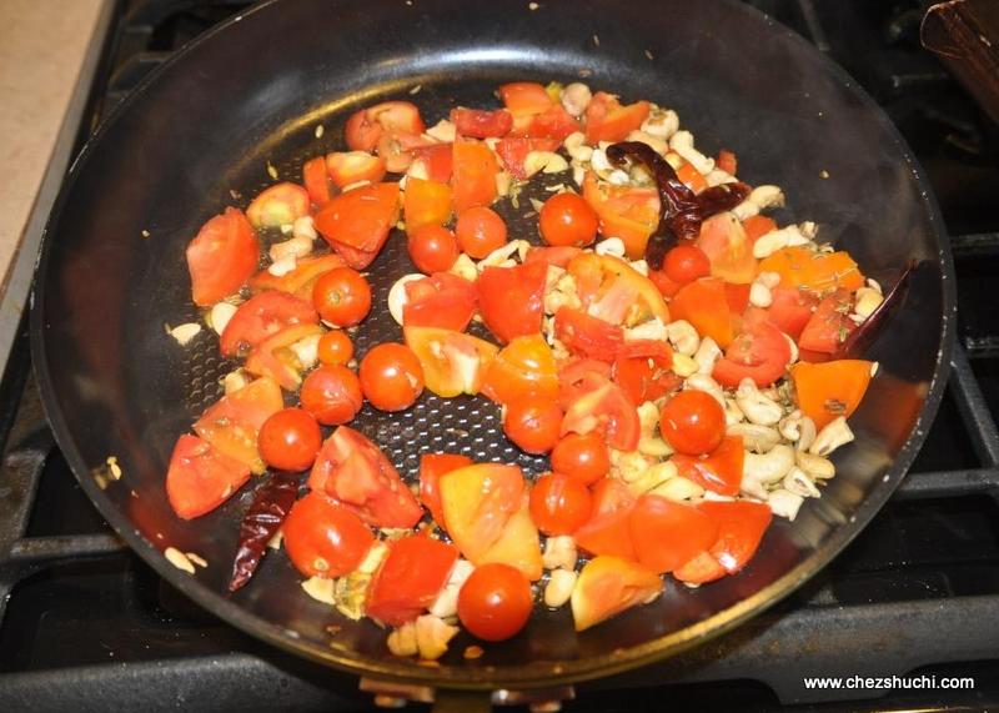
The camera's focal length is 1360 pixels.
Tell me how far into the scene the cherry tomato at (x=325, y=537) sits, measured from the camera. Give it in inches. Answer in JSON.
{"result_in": 17.0}
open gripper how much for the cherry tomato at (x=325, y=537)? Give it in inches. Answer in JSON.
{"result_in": 1.1}
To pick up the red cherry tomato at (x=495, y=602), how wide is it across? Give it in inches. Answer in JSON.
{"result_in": 0.9}
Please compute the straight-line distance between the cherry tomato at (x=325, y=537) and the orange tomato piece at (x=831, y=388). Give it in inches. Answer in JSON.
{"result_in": 6.9}
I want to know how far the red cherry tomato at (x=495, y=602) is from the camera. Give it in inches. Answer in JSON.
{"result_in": 16.3}
